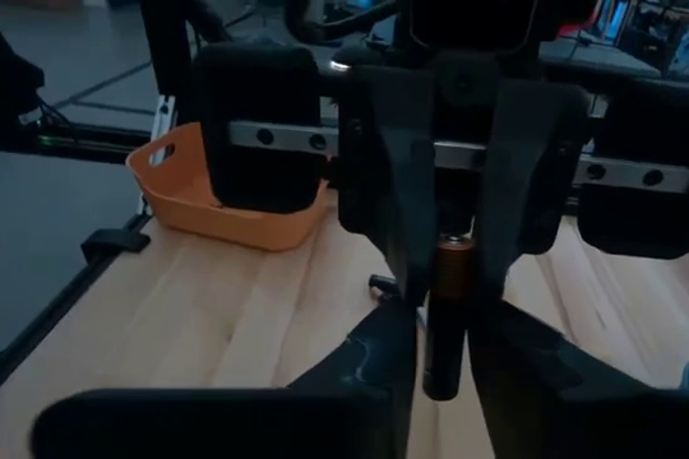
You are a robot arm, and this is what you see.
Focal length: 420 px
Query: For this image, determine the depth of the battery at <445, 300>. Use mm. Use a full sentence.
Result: The estimated depth of the battery at <445, 300> from the camera is 98 mm.
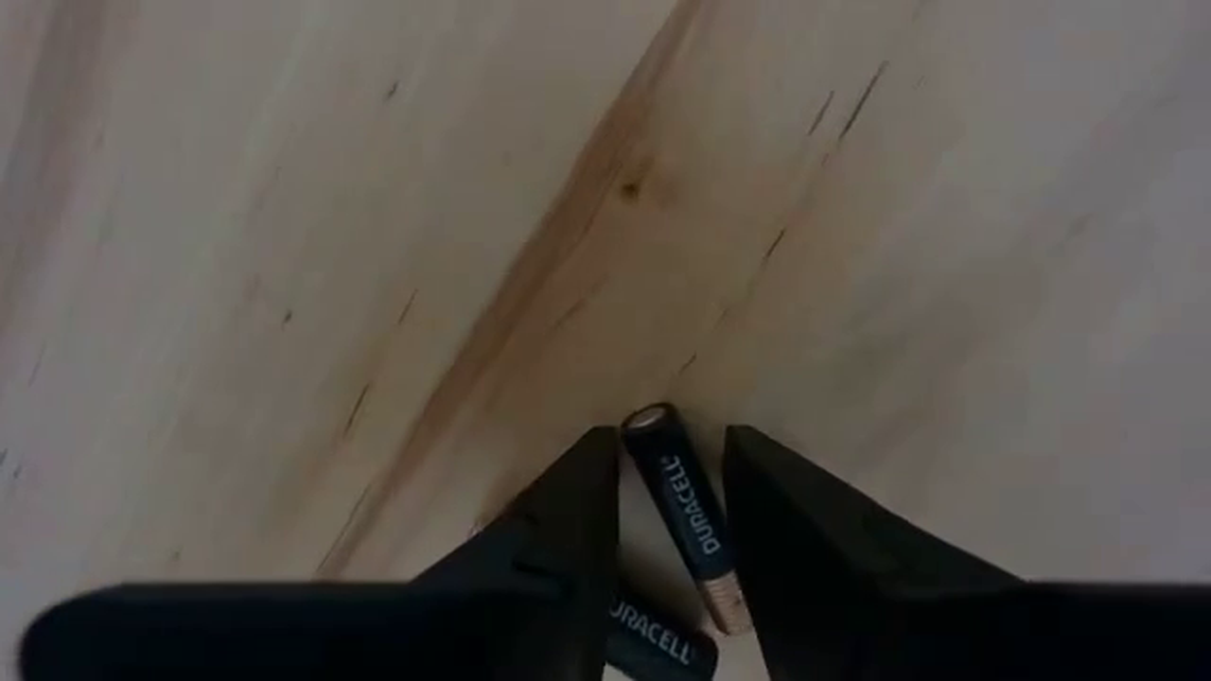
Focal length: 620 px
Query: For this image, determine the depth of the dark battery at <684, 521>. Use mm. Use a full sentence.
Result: The estimated depth of the dark battery at <684, 521> from the camera is 98 mm.
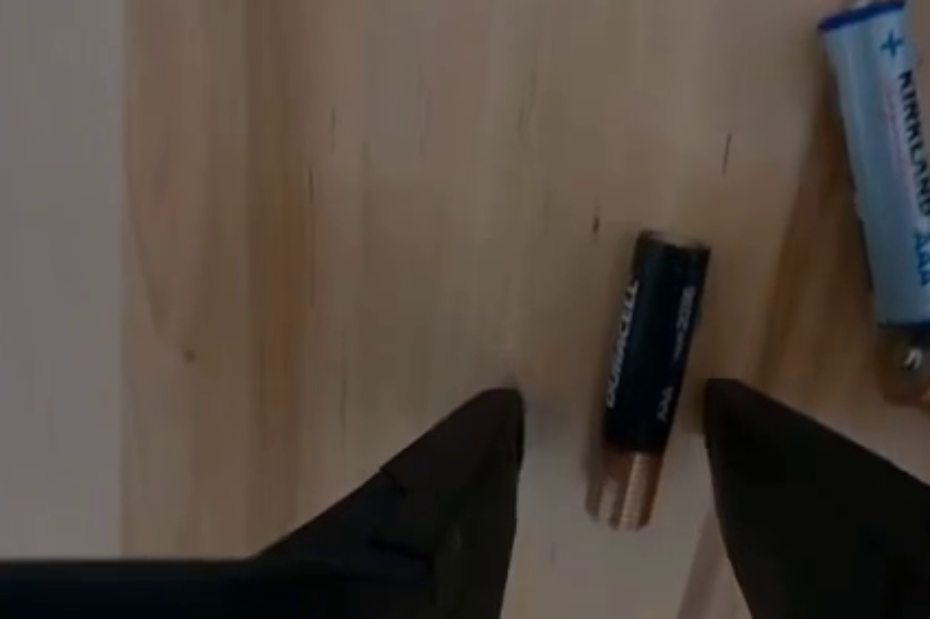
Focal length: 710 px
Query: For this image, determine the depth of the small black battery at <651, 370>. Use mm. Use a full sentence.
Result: The estimated depth of the small black battery at <651, 370> from the camera is 101 mm.
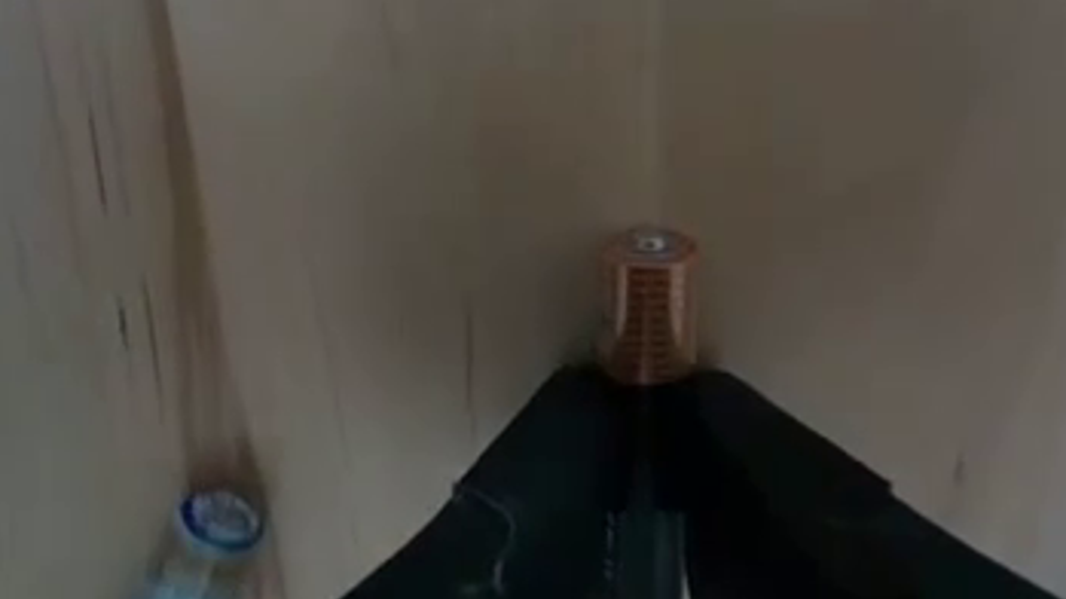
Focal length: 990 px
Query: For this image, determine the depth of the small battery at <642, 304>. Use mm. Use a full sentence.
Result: The estimated depth of the small battery at <642, 304> from the camera is 97 mm.
